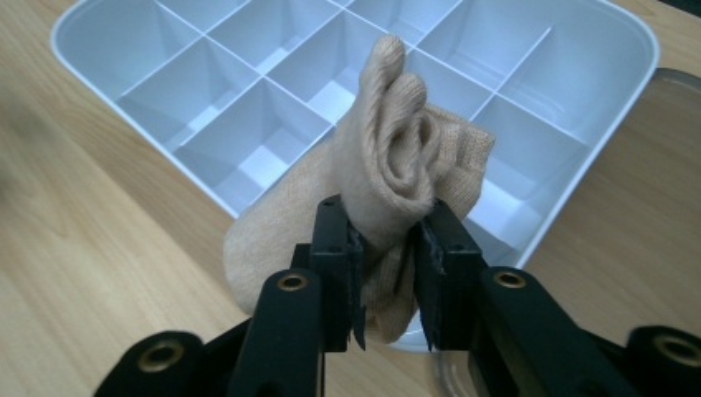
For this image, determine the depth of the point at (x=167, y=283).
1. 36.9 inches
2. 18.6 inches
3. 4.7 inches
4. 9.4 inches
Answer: 4
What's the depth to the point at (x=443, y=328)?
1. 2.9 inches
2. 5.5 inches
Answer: 1
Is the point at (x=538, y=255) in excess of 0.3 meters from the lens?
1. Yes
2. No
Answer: 2
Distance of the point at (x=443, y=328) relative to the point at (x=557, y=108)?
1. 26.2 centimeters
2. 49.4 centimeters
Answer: 1
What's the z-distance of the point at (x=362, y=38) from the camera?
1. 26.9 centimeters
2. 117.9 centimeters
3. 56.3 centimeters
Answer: 1
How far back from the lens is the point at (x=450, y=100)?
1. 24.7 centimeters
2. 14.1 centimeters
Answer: 1
